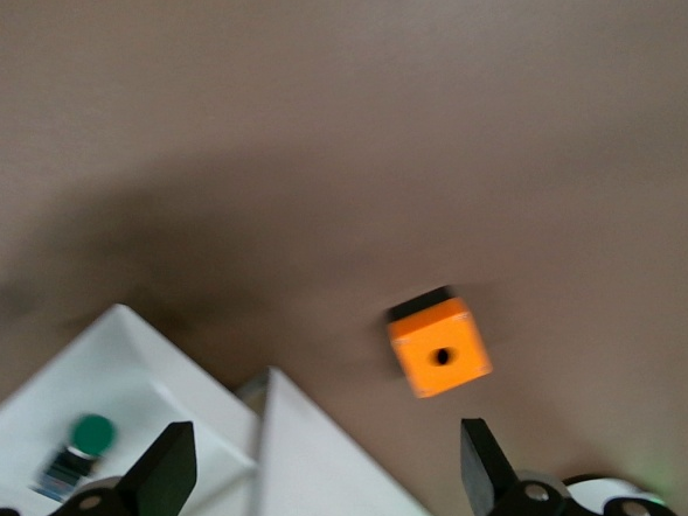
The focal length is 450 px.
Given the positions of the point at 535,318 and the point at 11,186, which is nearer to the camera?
the point at 11,186

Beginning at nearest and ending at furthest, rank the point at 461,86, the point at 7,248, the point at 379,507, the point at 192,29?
the point at 192,29 < the point at 461,86 < the point at 7,248 < the point at 379,507

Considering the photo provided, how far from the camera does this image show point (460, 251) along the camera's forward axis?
46.4 centimetres

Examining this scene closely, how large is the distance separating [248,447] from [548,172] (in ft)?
1.25

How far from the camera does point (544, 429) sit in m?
0.56

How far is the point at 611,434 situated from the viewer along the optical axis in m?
0.56

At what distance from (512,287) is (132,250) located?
0.39 m

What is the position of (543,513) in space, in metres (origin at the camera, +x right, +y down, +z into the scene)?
(0.043, 0.055, 0.095)

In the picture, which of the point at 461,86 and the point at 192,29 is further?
the point at 461,86

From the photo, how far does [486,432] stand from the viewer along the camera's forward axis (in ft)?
0.44

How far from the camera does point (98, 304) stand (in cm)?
46.6

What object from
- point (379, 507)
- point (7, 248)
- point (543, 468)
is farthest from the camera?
point (543, 468)

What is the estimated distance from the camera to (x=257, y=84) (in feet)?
1.31

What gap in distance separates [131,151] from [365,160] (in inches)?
8.38

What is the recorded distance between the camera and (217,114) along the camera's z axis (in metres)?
0.41

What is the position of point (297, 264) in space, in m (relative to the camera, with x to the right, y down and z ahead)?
(-0.047, 0.007, 0.461)

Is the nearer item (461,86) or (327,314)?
(461,86)

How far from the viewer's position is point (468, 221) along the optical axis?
0.45 metres

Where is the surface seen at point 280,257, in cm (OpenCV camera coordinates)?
(-6.3, 0.0, 45.7)

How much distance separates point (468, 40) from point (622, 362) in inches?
16.05

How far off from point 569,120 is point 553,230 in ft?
0.36

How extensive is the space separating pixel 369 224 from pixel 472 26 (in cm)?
19.9

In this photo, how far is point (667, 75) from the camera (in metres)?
0.41
